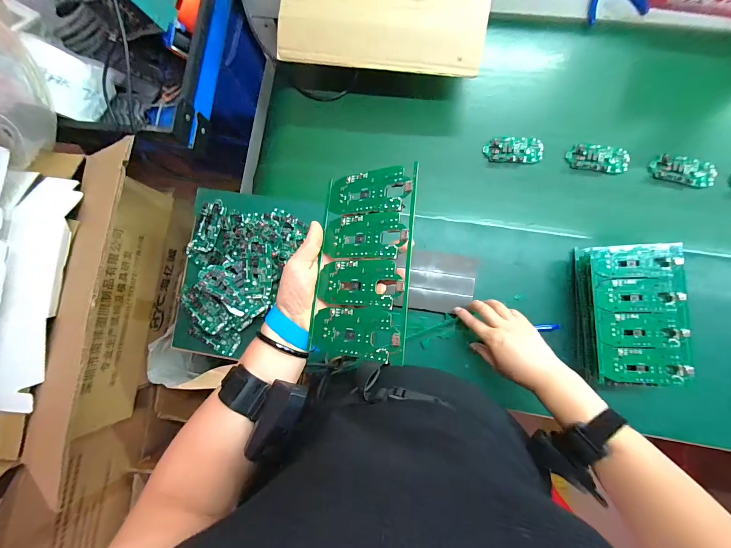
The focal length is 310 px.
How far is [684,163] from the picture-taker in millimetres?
507

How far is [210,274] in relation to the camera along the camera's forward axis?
0.506m

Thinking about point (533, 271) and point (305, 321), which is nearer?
point (305, 321)

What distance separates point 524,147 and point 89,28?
0.770 metres

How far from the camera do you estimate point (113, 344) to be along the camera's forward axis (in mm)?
598

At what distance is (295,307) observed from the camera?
0.322m

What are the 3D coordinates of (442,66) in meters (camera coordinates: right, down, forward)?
(0.122, -0.331, 0.492)

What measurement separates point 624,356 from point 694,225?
30.8cm

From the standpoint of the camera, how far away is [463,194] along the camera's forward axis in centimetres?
54.7

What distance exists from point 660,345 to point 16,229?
0.908m

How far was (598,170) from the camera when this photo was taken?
0.521 meters

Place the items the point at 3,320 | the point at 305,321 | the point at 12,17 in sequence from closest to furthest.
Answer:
the point at 305,321, the point at 3,320, the point at 12,17

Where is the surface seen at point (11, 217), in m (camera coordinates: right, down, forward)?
(-0.504, -0.081, 0.440)

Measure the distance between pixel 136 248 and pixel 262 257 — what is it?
331 mm

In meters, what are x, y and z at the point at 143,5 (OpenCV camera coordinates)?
(-0.339, -0.410, 0.472)

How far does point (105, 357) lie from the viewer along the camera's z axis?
0.583 metres

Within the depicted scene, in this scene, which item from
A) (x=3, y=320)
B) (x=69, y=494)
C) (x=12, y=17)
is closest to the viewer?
(x=3, y=320)

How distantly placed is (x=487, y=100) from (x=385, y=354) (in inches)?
20.83

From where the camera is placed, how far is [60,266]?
46.2 centimetres

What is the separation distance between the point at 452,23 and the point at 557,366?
0.518m

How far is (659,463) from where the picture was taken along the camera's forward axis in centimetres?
29.2

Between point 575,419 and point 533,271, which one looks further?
point 533,271

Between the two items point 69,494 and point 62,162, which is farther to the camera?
point 69,494
